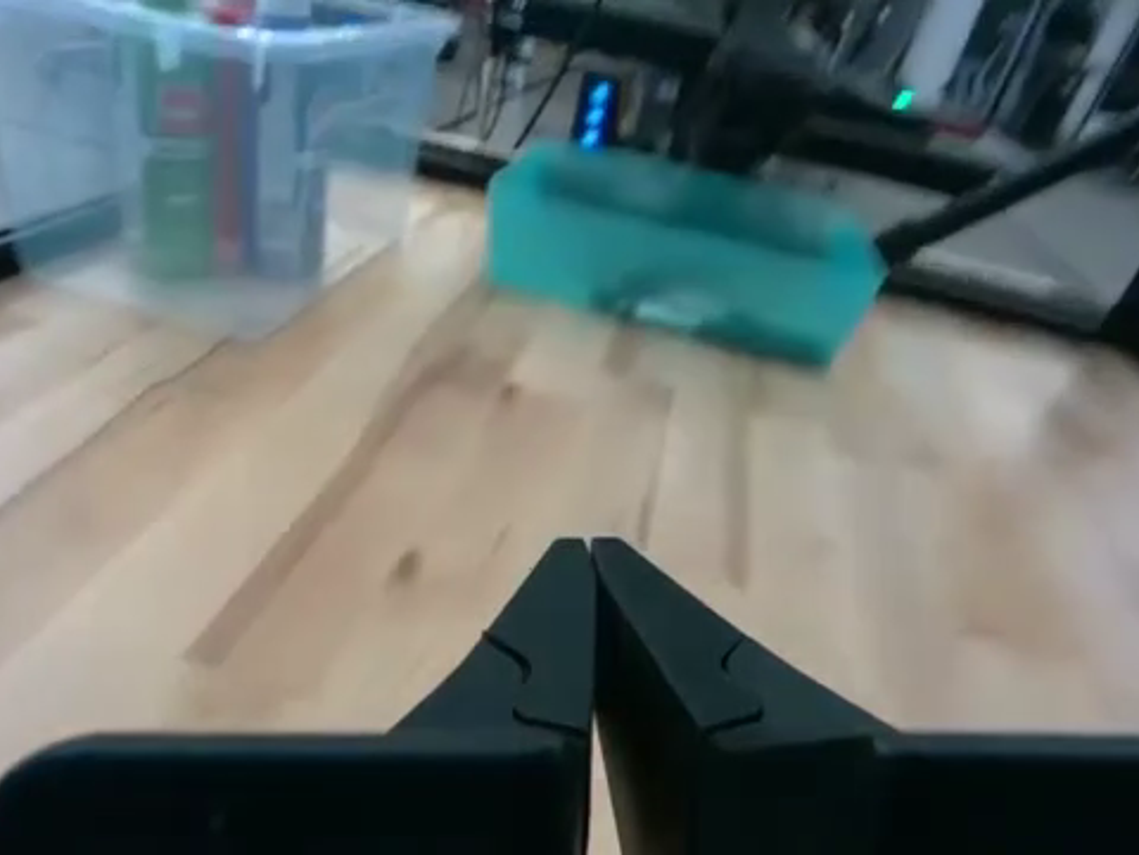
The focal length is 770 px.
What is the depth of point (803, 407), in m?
0.45
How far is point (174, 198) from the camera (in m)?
0.36
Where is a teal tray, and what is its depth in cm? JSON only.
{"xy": [727, 260], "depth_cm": 47.8}
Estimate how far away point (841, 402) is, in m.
0.46
